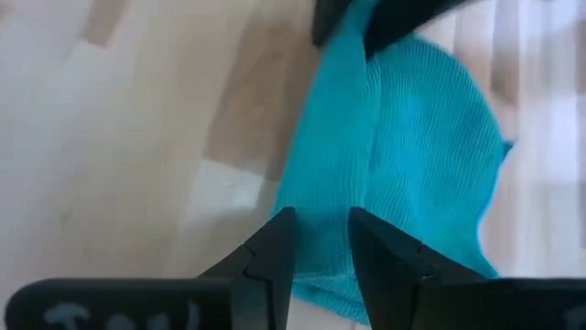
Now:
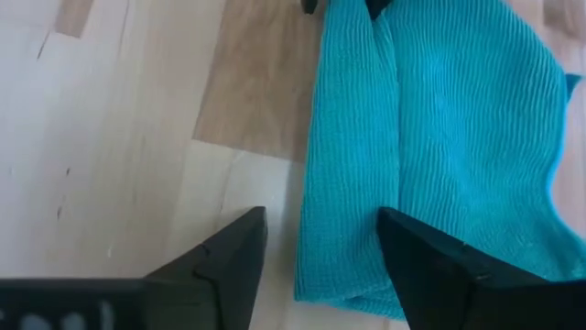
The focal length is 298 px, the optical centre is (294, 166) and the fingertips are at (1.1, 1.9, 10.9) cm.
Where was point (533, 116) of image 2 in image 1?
[476, 166]
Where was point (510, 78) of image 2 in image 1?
[464, 133]
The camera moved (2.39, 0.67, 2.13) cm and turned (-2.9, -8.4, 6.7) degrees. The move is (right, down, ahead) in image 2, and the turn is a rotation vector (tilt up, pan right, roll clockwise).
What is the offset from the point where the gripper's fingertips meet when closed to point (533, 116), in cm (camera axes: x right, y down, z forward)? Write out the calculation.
Match in image 1: (476, 166)
Lens distortion: small
With the camera's turn undone = (476, 166) rotated by (2.9, 8.4, -6.7) degrees = (541, 124)
Parallax in x = 541 - 533 = 8 px, too small to triangulate
Depth ≈ 12.2 cm
Right of the camera = (x - centre x) · depth / focal length = (533 - 294) · 12.2 / 298 = 9.8 cm
Down from the camera = (y - centre y) · depth / focal length = (116 - 166) · 12.2 / 298 = -2.0 cm
Offset = (right, down, depth) - fingertips = (9.8, -2.0, 12.2) - (1.1, 1.9, 10.9) = (8.7, -3.9, 1.3) cm
Between the fingers? no
